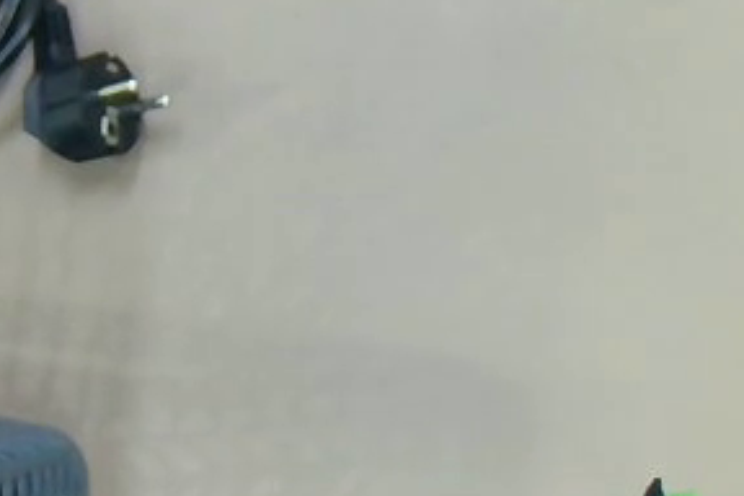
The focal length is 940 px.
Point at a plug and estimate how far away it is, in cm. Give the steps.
Pixel: (81, 109)
Edge pixels: (52, 149), (122, 62)
Span in the image = √((122 - 52)² + (149 - 62)²) = 112 px
Physical span ≈ 3.9 cm
Depth = focal length × physical span / span in the image = 940 × 3.9 / 112 = 32.7 cm
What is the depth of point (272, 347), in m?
0.335
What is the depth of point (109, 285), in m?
0.337
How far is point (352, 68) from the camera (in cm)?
33.3
